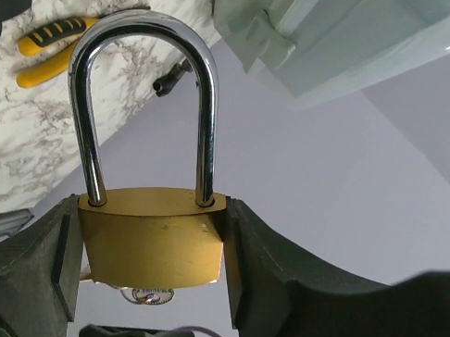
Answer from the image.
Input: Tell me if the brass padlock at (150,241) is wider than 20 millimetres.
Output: Yes
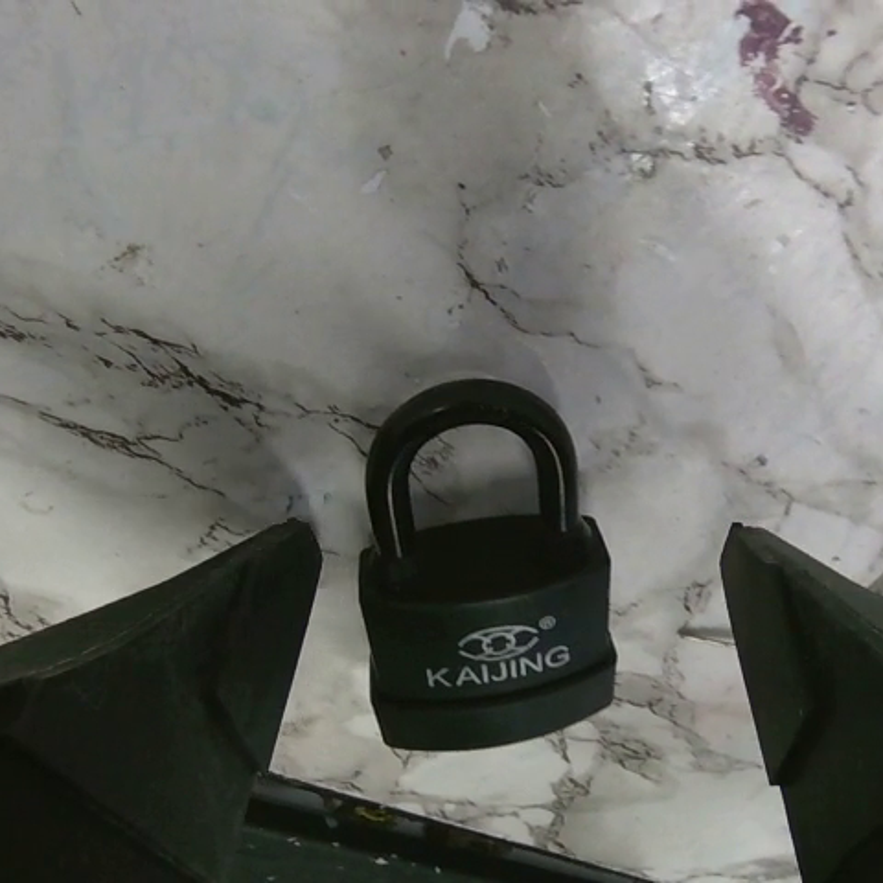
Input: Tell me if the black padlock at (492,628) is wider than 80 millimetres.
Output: No
